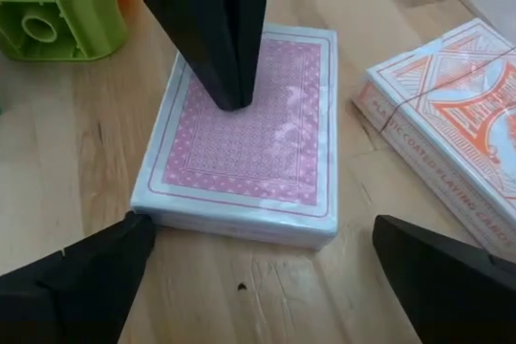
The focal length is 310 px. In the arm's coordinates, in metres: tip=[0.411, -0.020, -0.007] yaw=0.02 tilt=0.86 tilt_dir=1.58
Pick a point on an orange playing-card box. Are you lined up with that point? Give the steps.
Orange playing-card box: at (464, 115)
Where the gripper would land if it went straight down: (265, 226)
Offset right in the picture ≈ 0.074 m
Offset up in the picture ≈ 0.038 m
Picture right, in the arm's axes = (cos(yaw), sin(yaw)) = (cos(0.02), sin(0.02)) = (1.000, 0.020)
Picture up, in the arm's axes = (-sin(yaw), cos(yaw)) = (-0.020, 1.000)
Move = offset right * picture right + offset up * picture up = 0.074 * (1.000, 0.020) + 0.038 * (-0.020, 1.000) = (0.073, 0.039) m
Target = tip + move = (0.411, -0.020) + (0.073, 0.039) = (0.484, 0.019) m
Length of the move = sqrt(0.073^2 + 0.039^2) = 0.083 m
Lined up (within 0.02 m)? 0.083 >= 0.02, so no
